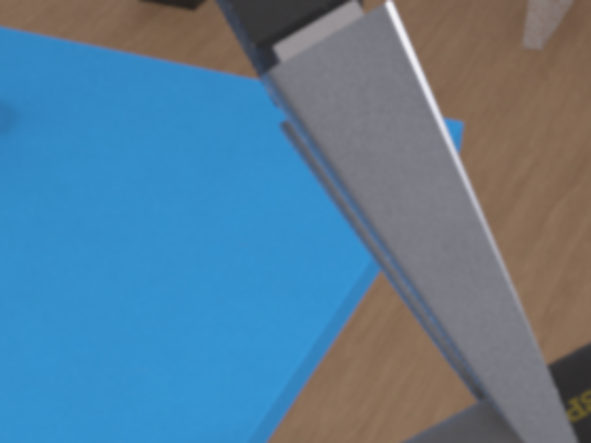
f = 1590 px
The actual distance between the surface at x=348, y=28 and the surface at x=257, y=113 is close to 40.2in.
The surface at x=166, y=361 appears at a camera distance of 41.6in.
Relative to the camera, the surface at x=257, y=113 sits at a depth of 53.9in.
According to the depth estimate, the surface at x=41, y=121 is 52.6in from the camera.
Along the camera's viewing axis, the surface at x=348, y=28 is 13.7in out.
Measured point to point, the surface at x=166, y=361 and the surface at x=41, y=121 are 14.0in apart.
